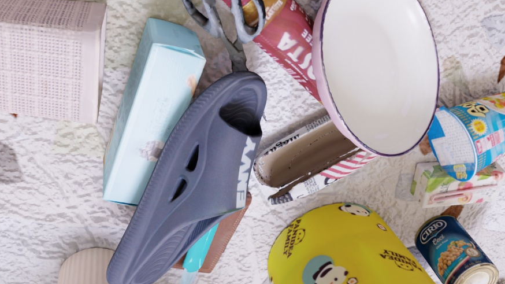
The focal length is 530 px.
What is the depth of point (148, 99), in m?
0.495
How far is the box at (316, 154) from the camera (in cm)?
62.6
